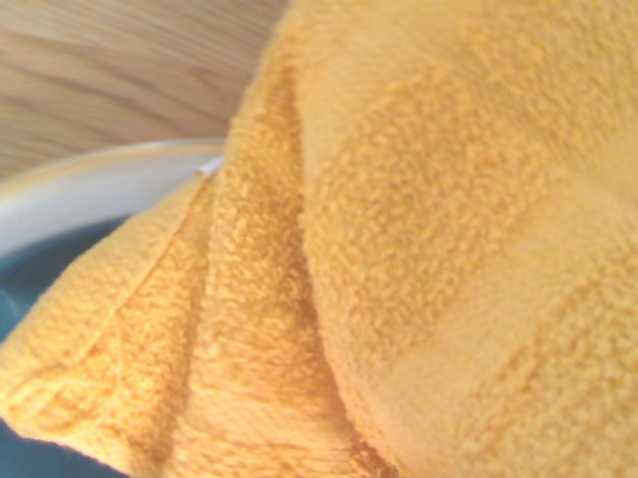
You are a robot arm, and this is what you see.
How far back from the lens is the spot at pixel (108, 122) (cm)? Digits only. 18.0
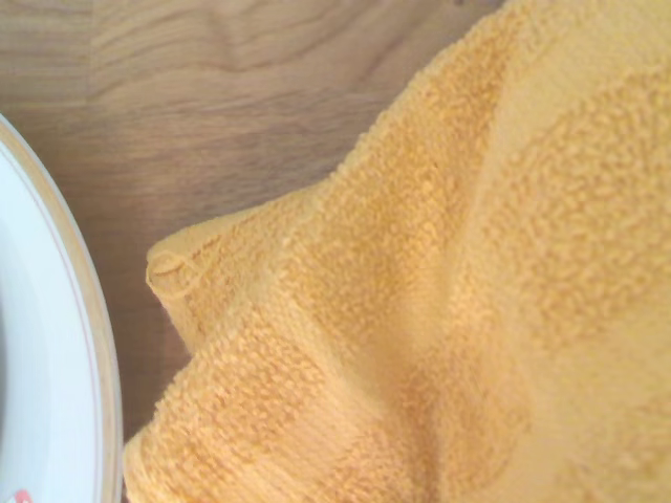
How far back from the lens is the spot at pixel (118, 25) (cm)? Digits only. 19.9
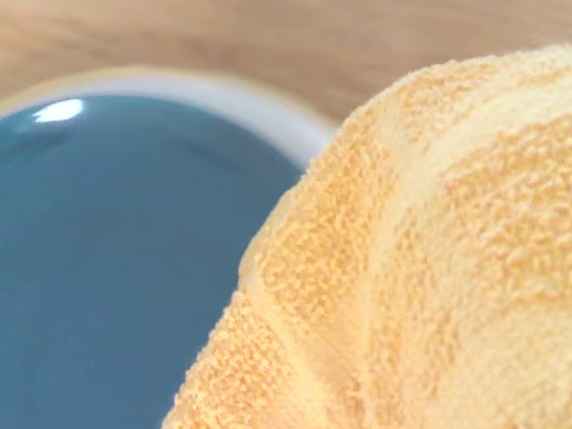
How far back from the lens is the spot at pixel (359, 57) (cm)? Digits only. 33.8
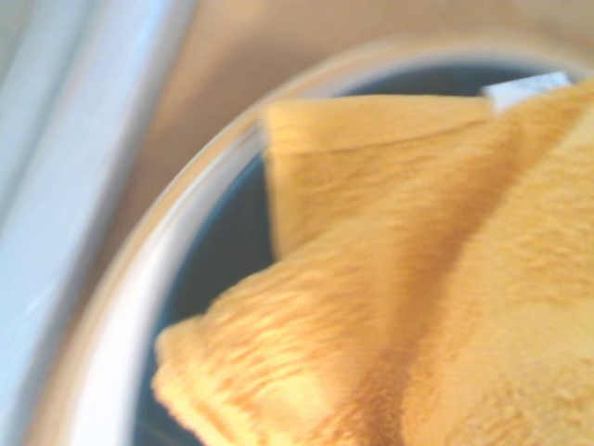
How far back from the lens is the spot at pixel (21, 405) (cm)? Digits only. 16.5
